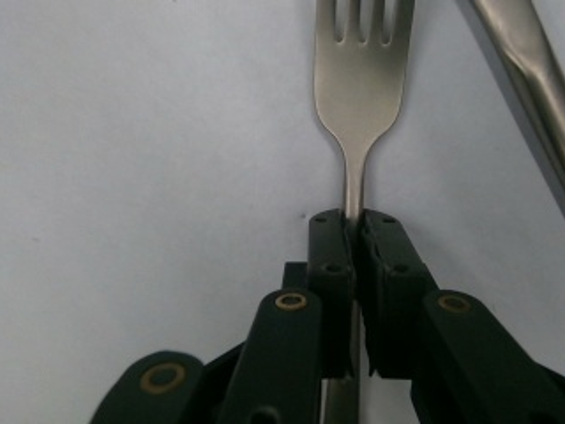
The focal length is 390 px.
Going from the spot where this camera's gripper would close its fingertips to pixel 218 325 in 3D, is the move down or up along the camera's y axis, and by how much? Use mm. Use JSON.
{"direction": "down", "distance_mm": 27}

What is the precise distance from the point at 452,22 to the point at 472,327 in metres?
0.079

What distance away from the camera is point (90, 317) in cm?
11.8

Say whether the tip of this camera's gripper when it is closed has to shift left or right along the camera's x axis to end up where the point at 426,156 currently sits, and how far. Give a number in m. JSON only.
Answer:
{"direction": "right", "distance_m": 0.022}

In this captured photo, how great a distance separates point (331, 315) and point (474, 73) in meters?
0.074

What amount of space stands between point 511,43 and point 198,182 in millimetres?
91

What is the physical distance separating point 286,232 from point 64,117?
0.223 feet

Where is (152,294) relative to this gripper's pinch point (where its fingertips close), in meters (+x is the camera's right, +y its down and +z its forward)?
(-0.055, 0.017, 0.004)

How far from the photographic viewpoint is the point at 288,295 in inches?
2.72

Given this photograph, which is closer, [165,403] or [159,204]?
[165,403]

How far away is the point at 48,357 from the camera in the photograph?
121 mm

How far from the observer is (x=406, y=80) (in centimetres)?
9.3

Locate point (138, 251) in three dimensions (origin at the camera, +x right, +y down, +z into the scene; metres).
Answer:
(-0.041, 0.011, 0.113)

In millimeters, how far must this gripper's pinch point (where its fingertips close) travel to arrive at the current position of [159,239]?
52

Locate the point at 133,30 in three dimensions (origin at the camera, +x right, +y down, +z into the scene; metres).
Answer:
(-0.039, -0.047, 0.103)

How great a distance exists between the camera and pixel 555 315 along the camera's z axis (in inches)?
4.22

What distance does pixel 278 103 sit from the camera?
0.338 ft

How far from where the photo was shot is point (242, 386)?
0.050 meters

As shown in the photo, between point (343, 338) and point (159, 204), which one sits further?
point (159, 204)

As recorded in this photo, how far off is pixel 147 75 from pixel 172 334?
74 mm

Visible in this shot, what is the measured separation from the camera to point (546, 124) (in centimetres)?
9.8

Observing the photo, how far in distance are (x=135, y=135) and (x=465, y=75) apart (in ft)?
0.295

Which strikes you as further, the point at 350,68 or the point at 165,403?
the point at 350,68

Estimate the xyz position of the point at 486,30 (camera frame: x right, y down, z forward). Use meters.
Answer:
(0.054, -0.048, 0.096)

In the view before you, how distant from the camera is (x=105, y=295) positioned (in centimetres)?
11.6

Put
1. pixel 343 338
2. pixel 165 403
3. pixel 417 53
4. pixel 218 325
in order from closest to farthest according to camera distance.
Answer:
1. pixel 165 403
2. pixel 343 338
3. pixel 417 53
4. pixel 218 325

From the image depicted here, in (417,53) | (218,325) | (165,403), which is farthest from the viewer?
(218,325)
